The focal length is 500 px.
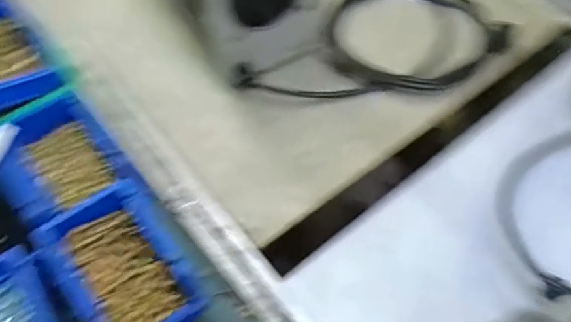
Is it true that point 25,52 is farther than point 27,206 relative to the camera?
Yes

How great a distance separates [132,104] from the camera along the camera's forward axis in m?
0.748

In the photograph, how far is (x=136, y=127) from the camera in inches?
28.15

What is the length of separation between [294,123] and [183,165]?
15.7 cm

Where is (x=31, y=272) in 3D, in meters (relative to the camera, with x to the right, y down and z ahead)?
(-0.254, 0.113, 0.519)

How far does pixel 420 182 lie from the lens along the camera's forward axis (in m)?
0.611

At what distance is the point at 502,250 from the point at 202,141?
0.404m

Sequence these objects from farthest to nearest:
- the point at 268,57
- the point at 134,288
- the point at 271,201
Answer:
1. the point at 268,57
2. the point at 271,201
3. the point at 134,288

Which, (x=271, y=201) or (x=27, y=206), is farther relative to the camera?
(x=271, y=201)

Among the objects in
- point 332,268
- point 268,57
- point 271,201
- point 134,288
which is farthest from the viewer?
point 268,57

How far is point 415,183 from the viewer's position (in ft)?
2.008

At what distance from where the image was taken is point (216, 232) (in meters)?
0.612

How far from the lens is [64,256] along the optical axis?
1.723ft

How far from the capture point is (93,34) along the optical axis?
816 millimetres

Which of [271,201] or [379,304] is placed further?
[271,201]

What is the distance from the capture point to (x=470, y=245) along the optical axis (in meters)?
0.555

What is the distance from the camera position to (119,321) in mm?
489

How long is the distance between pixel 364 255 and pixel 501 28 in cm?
42.2

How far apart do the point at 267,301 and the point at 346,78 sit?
35.9 centimetres

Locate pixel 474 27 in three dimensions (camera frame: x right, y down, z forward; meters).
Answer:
(0.285, -0.199, 0.755)

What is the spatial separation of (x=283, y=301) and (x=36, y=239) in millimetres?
261

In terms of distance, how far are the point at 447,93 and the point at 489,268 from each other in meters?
0.258

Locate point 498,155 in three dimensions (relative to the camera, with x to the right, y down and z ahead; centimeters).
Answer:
(27.4, -0.7, 63.2)
